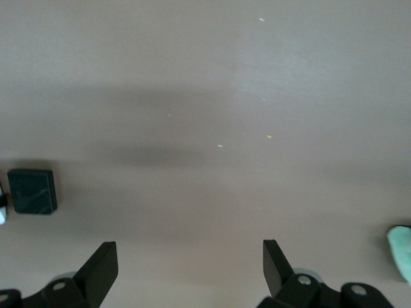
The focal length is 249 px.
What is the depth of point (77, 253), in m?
0.489
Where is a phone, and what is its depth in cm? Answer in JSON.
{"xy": [31, 190], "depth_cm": 43.8}
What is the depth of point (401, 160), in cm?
41.4
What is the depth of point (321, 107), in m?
0.395
